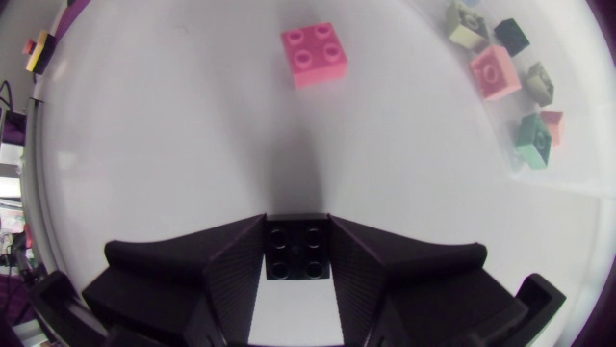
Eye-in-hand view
camera distance point (133, 226) minus the black brick located at (296, 252) (m) ... 0.023
depth to point (228, 139) (m) ... 0.126
point (147, 47) depth (from camera) (m) ... 0.139
depth reading for point (328, 144) (m) ... 0.122
point (177, 118) range from camera (m) ... 0.130
